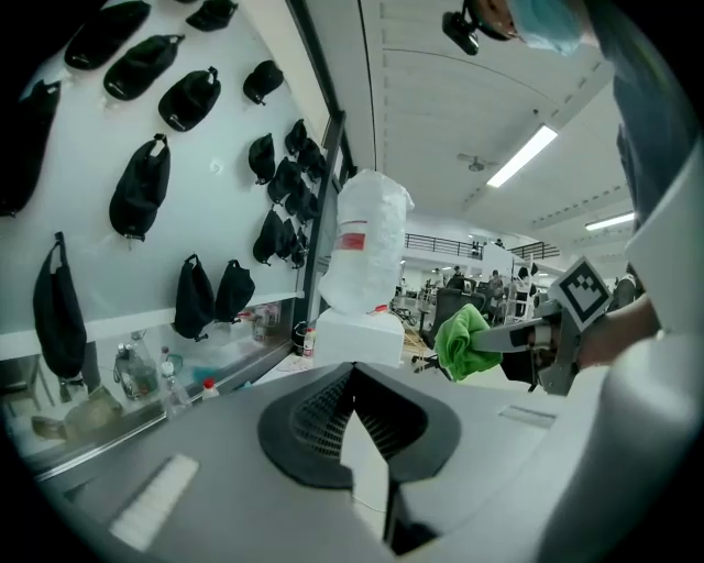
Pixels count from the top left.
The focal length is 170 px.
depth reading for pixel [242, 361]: 77.3cm
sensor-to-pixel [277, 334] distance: 117.5cm
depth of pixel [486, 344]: 16.2cm
